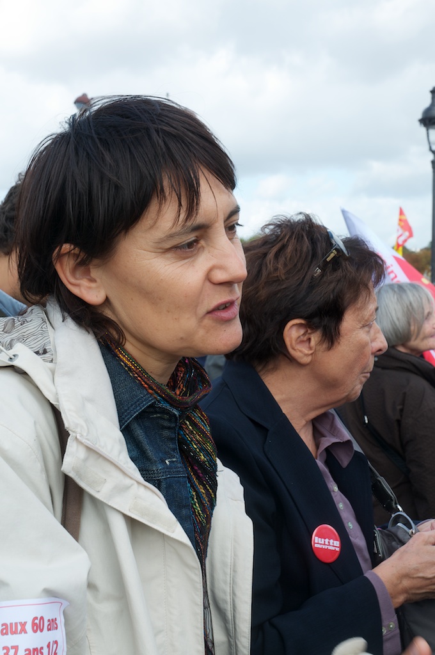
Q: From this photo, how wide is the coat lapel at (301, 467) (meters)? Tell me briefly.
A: About 0.10 m across.
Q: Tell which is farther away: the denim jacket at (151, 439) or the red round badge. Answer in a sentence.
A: The more distant is the red round badge.
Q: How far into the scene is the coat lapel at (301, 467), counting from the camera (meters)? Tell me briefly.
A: 1.33 m.
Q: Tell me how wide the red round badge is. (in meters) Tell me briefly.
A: Approximately 0.05 m.
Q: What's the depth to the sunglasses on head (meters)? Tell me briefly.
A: 1.44 m, roughly.
